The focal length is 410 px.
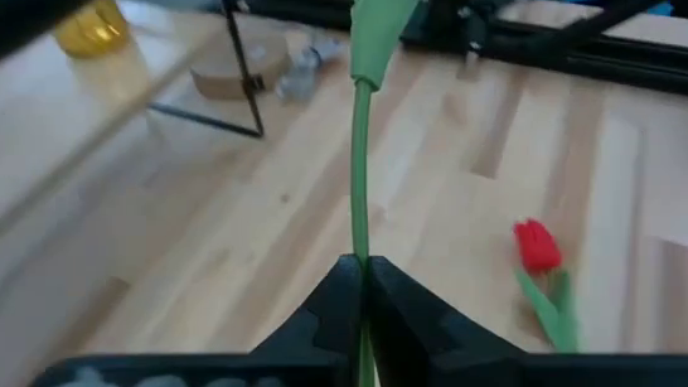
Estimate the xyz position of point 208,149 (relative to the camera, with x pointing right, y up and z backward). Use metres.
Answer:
(-0.160, 0.052, -0.479)

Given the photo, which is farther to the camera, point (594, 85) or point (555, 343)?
point (594, 85)

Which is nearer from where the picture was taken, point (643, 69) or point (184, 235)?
point (184, 235)

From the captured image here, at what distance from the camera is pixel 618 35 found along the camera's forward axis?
56.7 cm

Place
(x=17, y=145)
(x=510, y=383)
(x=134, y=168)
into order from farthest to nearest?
1. (x=134, y=168)
2. (x=17, y=145)
3. (x=510, y=383)

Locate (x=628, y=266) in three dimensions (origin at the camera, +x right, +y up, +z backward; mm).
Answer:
(244, -63, -354)

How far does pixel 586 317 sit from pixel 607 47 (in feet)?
1.242

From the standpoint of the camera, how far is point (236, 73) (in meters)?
0.520

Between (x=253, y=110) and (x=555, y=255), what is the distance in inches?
13.00

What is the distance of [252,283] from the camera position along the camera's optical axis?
1.188 ft

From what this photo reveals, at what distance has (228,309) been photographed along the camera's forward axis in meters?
0.347

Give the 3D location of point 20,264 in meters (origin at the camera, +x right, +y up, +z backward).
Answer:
(-0.319, -0.070, -0.386)

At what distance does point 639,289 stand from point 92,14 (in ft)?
1.668

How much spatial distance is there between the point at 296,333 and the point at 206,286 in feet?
1.068

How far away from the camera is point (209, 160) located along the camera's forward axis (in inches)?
18.34

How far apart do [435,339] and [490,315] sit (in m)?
0.299

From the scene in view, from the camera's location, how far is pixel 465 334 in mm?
65

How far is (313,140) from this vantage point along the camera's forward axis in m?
0.478

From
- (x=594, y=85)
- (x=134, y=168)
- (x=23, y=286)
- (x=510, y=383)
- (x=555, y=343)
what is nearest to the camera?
(x=510, y=383)

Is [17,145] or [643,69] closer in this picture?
[17,145]

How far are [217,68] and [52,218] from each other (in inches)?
10.32

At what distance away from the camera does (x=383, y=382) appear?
8.6 centimetres

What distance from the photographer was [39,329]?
0.341m
